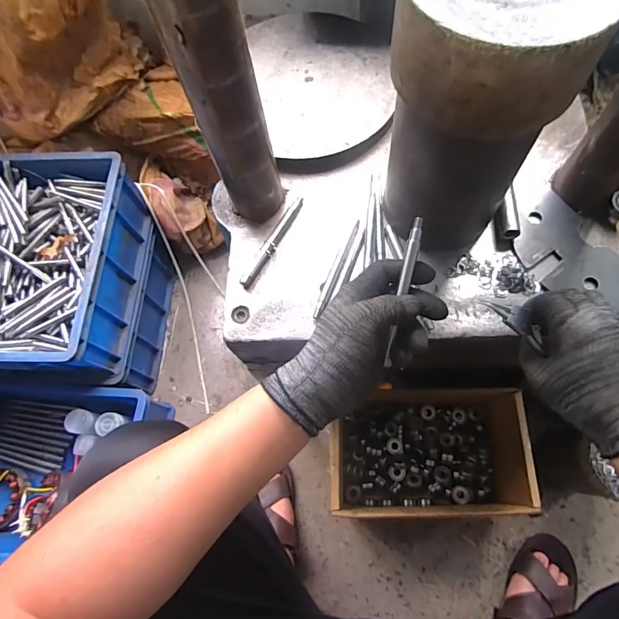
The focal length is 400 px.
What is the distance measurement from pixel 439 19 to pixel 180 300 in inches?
33.91

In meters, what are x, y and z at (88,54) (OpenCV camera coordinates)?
(-0.441, -0.510, 0.859)

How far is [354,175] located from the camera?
51.8cm

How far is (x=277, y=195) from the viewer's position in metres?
0.50

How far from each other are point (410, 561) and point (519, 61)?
0.80 m

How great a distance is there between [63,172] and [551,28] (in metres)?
0.91

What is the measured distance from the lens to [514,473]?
62.2 centimetres

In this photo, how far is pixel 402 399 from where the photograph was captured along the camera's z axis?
777mm

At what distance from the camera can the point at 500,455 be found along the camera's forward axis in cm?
67.4

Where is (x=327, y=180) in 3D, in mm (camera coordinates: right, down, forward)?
(26, -164, 524)

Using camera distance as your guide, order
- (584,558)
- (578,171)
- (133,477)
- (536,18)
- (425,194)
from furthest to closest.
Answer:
(584,558) > (578,171) > (425,194) > (133,477) > (536,18)

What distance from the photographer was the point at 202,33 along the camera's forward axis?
1.009ft

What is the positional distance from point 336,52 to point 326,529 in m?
0.82

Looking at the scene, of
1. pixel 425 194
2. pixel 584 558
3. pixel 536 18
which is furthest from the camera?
pixel 584 558

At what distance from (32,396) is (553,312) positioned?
3.308 feet

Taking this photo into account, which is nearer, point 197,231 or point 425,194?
point 425,194

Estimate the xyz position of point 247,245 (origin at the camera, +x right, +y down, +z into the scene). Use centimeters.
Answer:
(-7.5, -7.7, 50.3)

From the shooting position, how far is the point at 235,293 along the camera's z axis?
0.47 meters

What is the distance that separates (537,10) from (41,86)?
0.91 m

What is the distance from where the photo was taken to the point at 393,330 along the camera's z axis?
1.180ft

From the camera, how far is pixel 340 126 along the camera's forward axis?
20.85 inches

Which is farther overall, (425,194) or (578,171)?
(578,171)

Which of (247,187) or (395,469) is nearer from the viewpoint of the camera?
(247,187)
